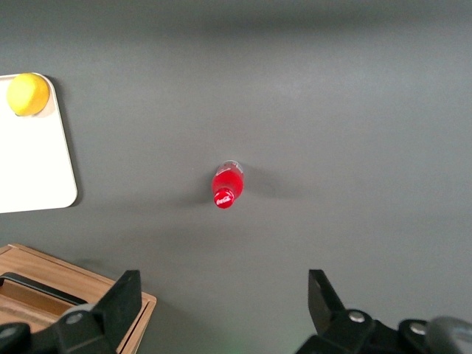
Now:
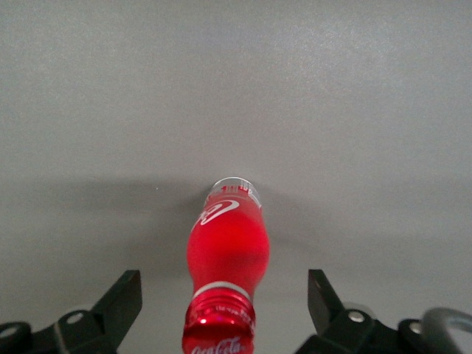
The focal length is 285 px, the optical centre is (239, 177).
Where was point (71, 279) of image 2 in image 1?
[149, 219]
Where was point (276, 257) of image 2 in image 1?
[250, 202]
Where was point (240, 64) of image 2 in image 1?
[225, 109]
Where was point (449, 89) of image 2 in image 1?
[327, 114]
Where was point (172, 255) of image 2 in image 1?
[198, 204]
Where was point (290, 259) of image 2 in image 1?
[258, 202]
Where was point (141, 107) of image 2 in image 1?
[180, 132]
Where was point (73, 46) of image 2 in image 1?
[146, 106]
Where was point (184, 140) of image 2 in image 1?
[201, 147]
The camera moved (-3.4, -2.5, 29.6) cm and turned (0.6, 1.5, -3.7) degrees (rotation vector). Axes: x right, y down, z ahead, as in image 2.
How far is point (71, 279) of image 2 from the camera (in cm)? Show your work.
Match in image 1: (149, 219)
Lens distortion: small
Without the rotation = (149, 219) rotated by (-0.6, -1.5, 3.7) degrees = (138, 216)
Shift in x = 138 - 71 = 67 px
Pixels from centre = 138 - 239 = -101 px
Depth = (focal length * move right - pixels from centre * move ahead) / shift = (285 * (-3.4) - (-101) * 29.6) / 67 = (-969 - (-2989.6)) / 67 = 2020.6 / 67 = 30.2 cm
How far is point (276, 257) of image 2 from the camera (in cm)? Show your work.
Match in image 1: (250, 202)
Lens distortion: small
Without the rotation = (250, 202) rotated by (-0.6, -1.5, 3.7) degrees = (241, 205)
Shift in y = 205 - 257 = -52 px
Pixels from centre = 205 - 177 = 28 px
Depth = (focal length * move down - pixels from centre * move ahead) / shift = (285 * (-2.5) - 28 * 29.6) / (-52) = (-712.5 - 828.8) / (-52) = -1541.3 / (-52) = 29.6 cm
